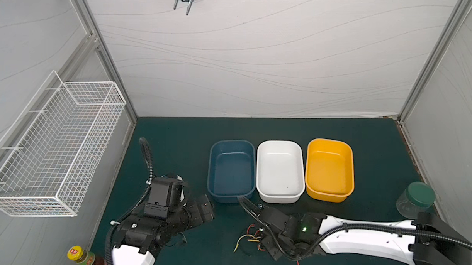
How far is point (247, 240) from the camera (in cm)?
85.5
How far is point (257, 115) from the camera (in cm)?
126.4
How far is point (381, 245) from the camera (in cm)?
48.9
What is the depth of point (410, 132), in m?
1.244
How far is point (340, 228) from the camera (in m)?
0.543
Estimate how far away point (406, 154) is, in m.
1.124
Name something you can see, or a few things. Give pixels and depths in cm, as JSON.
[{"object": "green lid glass jar", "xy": [415, 200], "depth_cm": 86.7}]
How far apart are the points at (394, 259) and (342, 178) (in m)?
0.547
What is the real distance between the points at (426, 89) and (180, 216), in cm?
104.9
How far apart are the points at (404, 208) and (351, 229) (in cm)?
53.5
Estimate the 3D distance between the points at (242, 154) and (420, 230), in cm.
71.8
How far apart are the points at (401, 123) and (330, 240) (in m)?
0.921
